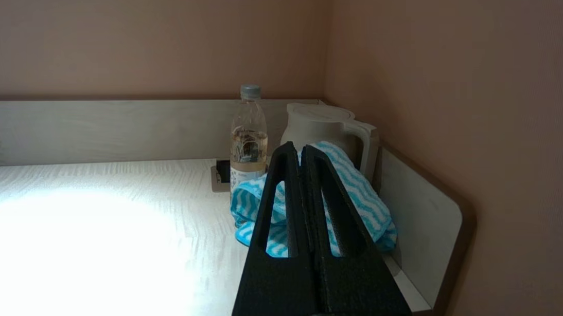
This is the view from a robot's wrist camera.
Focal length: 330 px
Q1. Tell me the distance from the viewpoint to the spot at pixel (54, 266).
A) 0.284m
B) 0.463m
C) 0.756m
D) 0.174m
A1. B)

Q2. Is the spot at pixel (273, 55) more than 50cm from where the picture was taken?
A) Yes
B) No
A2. A)

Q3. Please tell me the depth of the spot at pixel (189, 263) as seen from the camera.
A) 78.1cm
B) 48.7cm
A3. B)

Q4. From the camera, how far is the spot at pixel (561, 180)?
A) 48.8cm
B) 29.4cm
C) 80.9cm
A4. B)

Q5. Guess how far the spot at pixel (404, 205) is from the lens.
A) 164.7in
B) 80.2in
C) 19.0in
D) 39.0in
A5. C)

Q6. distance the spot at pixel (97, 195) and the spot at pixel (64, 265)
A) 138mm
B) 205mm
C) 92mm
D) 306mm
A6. B)

